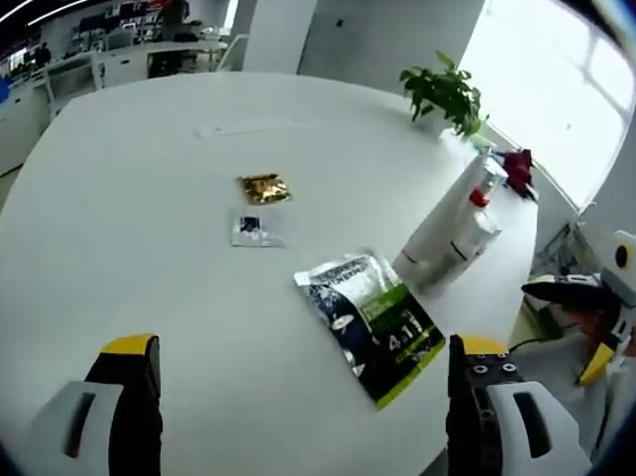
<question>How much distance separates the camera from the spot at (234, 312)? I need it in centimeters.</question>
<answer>20.3 centimeters</answer>
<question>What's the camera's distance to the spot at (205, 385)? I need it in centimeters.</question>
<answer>15.2 centimeters</answer>
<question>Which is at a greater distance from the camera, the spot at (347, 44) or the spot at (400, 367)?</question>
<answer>The spot at (347, 44)</answer>
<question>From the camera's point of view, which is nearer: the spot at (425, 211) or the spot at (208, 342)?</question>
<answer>The spot at (208, 342)</answer>
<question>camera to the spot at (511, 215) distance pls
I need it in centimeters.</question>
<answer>58.1 centimeters</answer>
